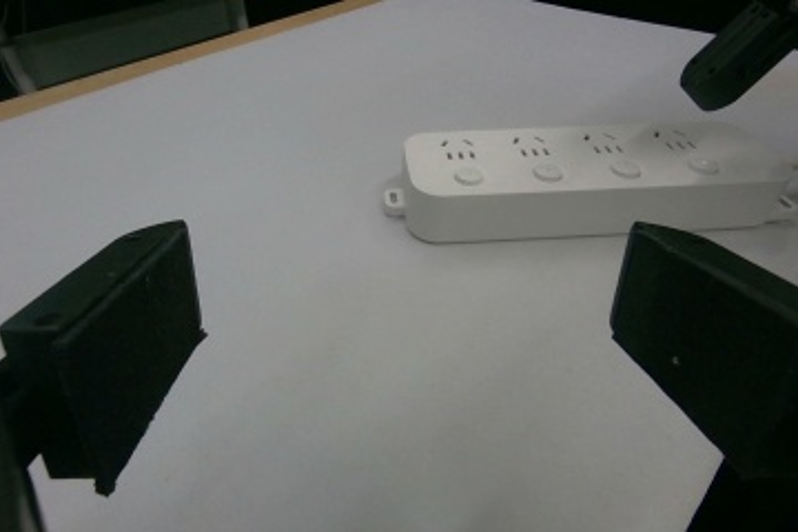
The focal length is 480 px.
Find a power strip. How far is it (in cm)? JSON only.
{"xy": [592, 182], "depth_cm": 25.1}
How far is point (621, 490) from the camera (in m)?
0.17
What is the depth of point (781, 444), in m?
0.07
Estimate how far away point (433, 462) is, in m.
0.18
